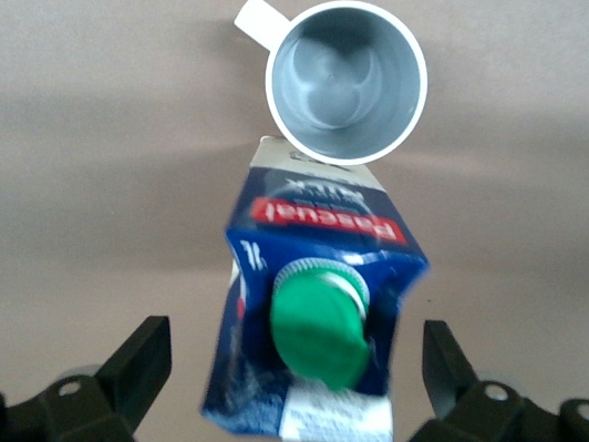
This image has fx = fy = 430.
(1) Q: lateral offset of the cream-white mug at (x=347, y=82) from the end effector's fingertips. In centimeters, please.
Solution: right: 2.6 cm
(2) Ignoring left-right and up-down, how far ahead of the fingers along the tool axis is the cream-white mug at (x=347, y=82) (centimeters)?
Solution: 15.4 cm
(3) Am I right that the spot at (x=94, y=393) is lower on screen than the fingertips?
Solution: yes
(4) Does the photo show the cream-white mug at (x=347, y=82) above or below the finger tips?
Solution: above
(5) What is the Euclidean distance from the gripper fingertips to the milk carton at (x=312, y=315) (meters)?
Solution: 0.041 m
